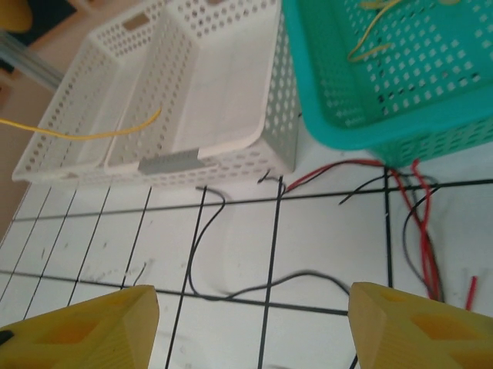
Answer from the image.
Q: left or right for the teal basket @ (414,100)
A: Right, that's it.
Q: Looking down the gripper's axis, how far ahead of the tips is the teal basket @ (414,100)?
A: About 0.211 meters, forward only.
